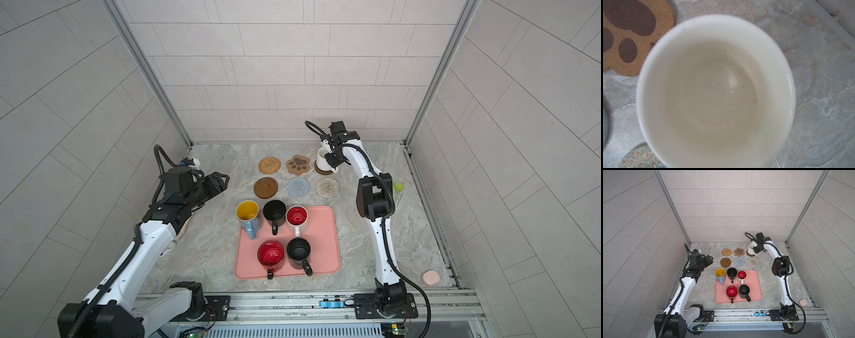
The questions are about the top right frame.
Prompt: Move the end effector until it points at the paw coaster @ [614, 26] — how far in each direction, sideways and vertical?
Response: Left by 11.6 centimeters, then up by 9.5 centimeters.

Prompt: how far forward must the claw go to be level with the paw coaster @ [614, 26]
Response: 8.8 centimeters.

